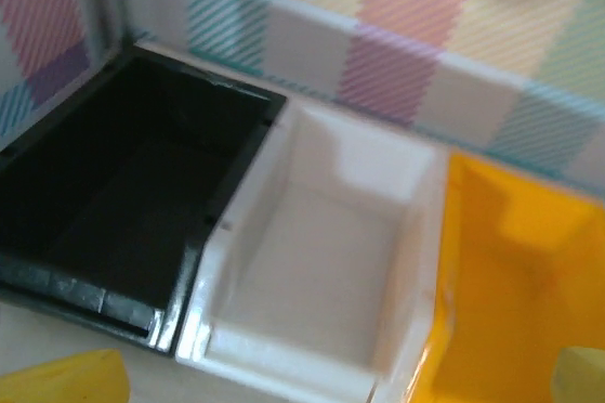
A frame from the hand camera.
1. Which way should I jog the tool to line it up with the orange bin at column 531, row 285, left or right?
right
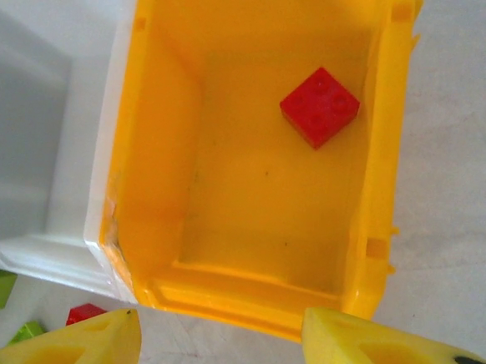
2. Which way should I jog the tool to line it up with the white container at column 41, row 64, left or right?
left
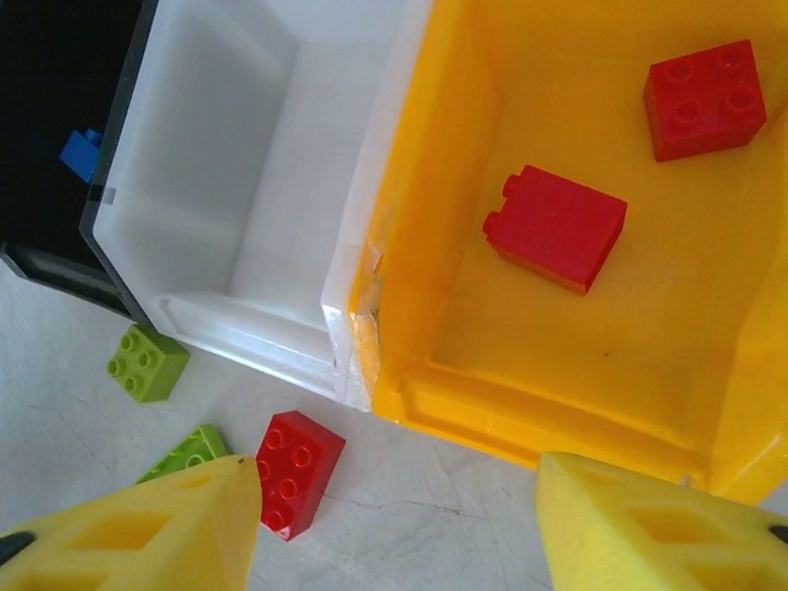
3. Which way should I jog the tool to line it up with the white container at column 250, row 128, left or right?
left
